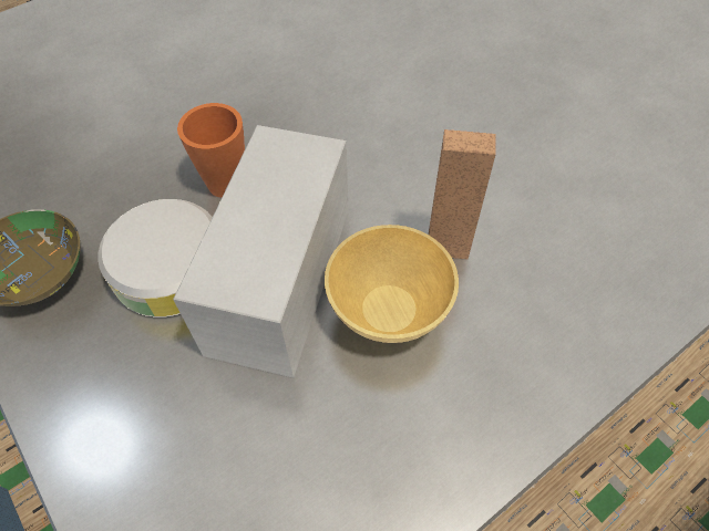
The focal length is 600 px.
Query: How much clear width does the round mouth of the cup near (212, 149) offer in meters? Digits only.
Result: 0.040
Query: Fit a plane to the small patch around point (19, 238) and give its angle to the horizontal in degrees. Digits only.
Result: 52
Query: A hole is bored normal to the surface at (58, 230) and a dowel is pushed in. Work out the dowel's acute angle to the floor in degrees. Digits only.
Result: 35
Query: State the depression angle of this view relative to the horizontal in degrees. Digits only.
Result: 57
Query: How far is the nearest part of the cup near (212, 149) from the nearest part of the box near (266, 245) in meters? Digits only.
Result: 0.017
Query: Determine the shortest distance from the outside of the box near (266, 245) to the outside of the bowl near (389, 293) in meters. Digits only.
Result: 0.007
